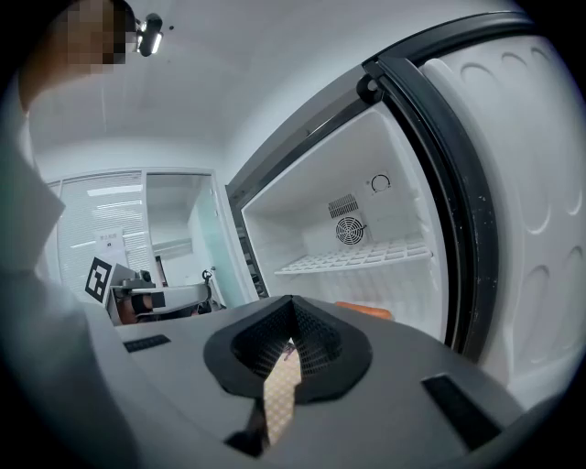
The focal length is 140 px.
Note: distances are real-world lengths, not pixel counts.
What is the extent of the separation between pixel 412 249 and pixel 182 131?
276.5 centimetres

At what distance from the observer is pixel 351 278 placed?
1.320ft

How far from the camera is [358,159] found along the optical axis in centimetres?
22.3

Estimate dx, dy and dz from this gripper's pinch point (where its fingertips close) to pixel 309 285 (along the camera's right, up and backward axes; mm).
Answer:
(54, -127, -332)

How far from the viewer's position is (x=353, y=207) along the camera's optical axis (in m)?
0.36

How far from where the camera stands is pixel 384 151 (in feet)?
0.64

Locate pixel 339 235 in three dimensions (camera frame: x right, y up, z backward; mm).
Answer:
(132, -15, -400)

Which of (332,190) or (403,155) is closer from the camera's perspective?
(403,155)

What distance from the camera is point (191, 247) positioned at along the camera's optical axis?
7.921 feet

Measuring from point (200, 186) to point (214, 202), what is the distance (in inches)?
18.55

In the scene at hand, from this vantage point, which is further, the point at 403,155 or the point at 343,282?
the point at 343,282

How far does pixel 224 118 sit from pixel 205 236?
185.1cm

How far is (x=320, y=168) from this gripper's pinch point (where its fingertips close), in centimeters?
21.1

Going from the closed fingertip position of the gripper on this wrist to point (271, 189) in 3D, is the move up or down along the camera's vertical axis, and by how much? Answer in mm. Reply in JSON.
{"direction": "up", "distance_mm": 136}

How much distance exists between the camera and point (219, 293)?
85.72 inches

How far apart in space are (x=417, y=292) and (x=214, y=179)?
2264mm

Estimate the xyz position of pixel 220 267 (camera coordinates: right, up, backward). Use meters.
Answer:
(-1.103, -0.535, -1.869)

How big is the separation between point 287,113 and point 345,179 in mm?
1207

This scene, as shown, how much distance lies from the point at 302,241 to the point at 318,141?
1.119 ft

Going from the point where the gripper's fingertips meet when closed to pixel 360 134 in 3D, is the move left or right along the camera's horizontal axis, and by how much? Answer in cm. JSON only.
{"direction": "right", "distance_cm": 9.4}

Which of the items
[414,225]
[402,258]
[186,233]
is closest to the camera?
[402,258]

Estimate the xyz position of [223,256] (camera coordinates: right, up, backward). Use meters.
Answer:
(-0.956, -0.340, -1.732)

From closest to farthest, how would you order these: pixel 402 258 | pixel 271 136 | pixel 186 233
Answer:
1. pixel 402 258
2. pixel 271 136
3. pixel 186 233

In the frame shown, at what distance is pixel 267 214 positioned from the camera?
397mm

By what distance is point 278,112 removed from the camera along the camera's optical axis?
3.612ft

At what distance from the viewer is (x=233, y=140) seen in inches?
65.82

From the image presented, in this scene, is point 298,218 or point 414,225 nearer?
point 414,225
